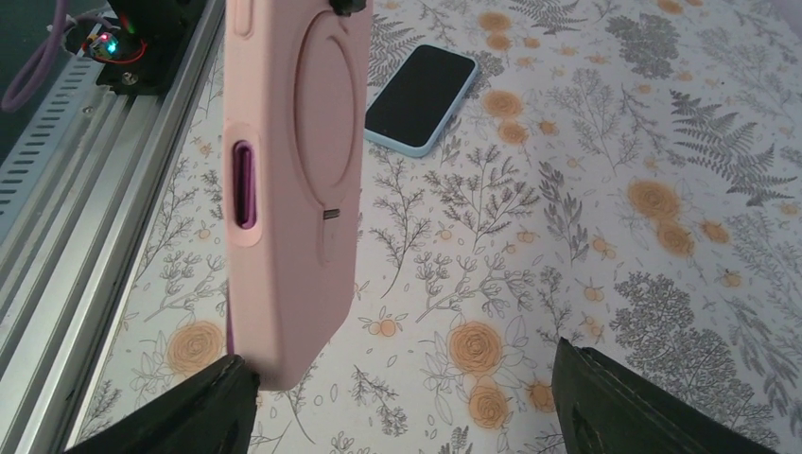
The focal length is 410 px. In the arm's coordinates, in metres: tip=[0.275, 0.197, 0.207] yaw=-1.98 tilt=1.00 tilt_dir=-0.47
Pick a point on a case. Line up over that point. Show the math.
Case: pixel (287, 170)
Where the gripper would land: (389, 443)
Gap right in the image ≈ -0.031 m
Gap up in the image ≈ 0.041 m
Image right, in the arm's axes = (cos(yaw), sin(yaw)) = (cos(-1.98), sin(-1.98)) = (-0.398, -0.917)
Image up, in the arm's axes = (-sin(yaw), cos(yaw)) = (0.917, -0.398)
Move = gap right × image right + gap up × image up = -0.031 × (-0.398, -0.917) + 0.041 × (0.917, -0.398) = (0.050, 0.012) m
Target = tip + move = (0.275, 0.197) + (0.050, 0.012) = (0.325, 0.209) m
Distance to move = √(0.050² + 0.012²) = 0.051 m
Lined up to begin with (within 0.02 m)? 0.051 ≥ 0.02, so no
